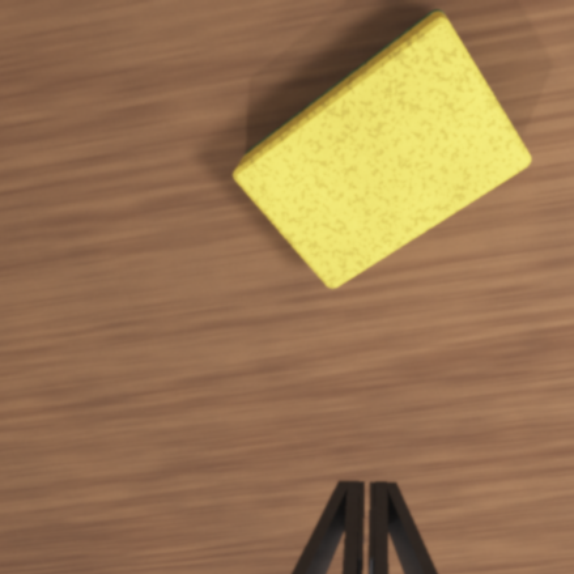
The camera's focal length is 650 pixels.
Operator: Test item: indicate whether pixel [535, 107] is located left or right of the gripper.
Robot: right
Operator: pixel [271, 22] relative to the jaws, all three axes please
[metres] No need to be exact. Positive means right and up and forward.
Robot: [-0.04, +0.05, +0.22]
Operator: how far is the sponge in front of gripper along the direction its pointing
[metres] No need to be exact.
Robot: 0.20
